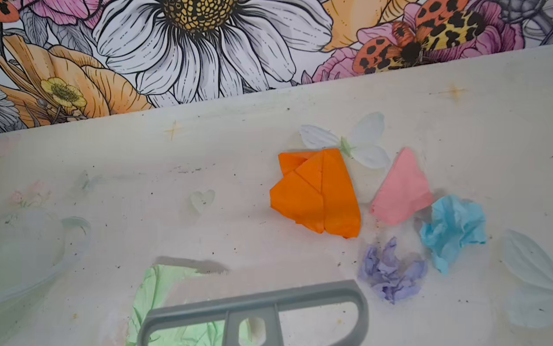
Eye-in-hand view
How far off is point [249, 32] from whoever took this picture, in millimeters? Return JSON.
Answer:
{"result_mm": 414}
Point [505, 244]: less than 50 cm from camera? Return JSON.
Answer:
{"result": true}
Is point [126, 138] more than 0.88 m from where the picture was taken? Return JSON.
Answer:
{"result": false}
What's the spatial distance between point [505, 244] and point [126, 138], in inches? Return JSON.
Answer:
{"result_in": 19.4}
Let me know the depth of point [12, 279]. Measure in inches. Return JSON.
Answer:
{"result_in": 13.7}
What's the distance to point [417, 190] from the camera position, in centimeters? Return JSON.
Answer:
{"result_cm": 32.5}
